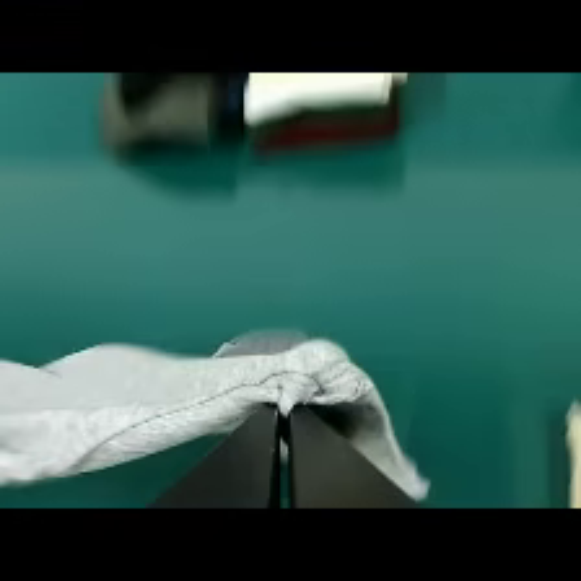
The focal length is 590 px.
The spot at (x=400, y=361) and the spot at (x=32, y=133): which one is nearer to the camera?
the spot at (x=400, y=361)

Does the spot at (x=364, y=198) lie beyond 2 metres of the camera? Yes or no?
no

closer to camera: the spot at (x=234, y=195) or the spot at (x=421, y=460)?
the spot at (x=421, y=460)

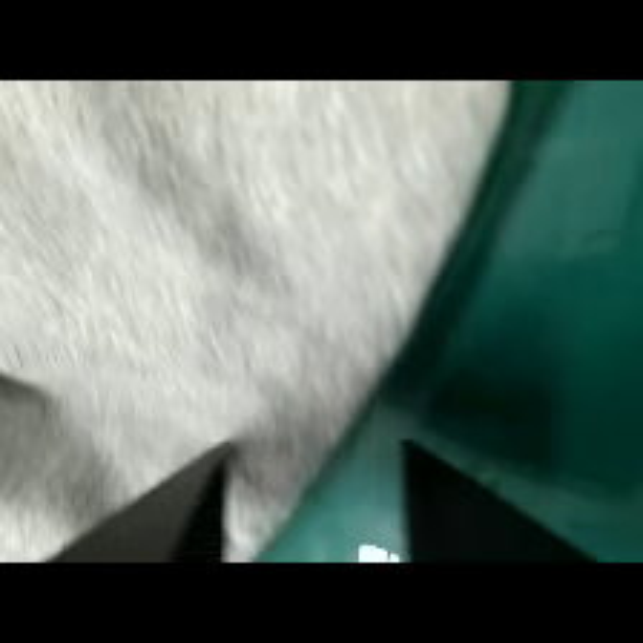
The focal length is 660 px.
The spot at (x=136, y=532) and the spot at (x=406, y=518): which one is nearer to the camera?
the spot at (x=136, y=532)

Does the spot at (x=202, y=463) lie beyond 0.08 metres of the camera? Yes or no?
yes

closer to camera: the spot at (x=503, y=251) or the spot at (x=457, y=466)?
the spot at (x=503, y=251)

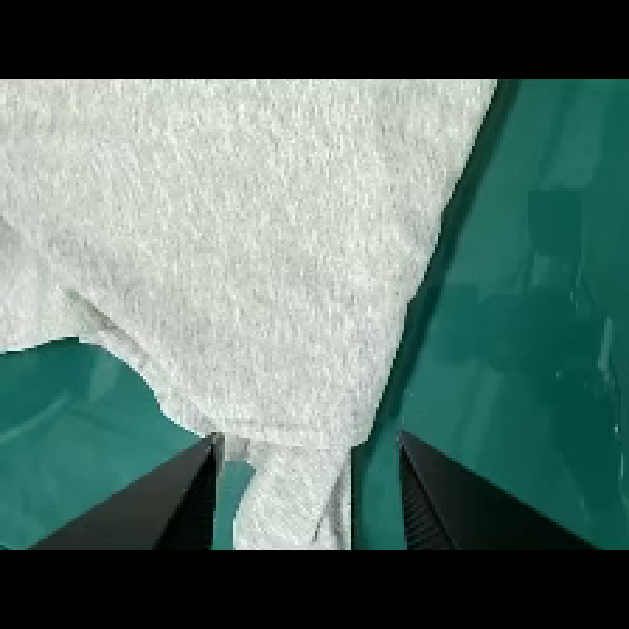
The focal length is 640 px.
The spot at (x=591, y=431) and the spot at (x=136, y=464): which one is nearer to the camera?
the spot at (x=591, y=431)

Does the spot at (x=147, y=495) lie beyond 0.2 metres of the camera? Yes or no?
no

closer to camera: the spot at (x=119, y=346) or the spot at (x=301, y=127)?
the spot at (x=301, y=127)

